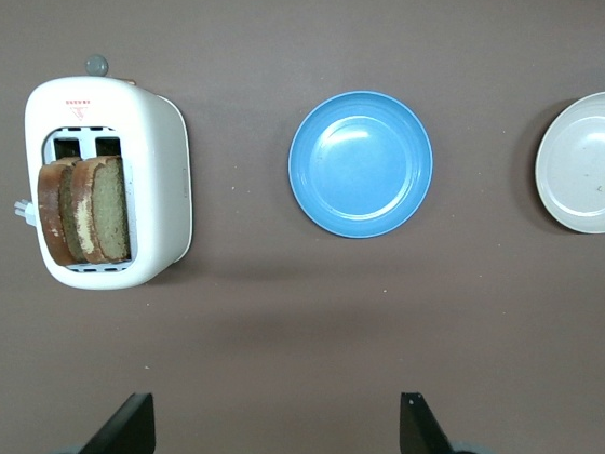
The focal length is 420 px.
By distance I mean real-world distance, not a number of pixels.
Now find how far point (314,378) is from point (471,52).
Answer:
52.8 centimeters
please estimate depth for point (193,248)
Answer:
60.8 centimeters
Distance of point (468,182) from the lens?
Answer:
61.0 centimeters
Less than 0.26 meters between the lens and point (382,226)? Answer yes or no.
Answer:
no
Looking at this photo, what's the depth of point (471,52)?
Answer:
58.4 centimeters
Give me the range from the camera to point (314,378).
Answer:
64.4 centimeters
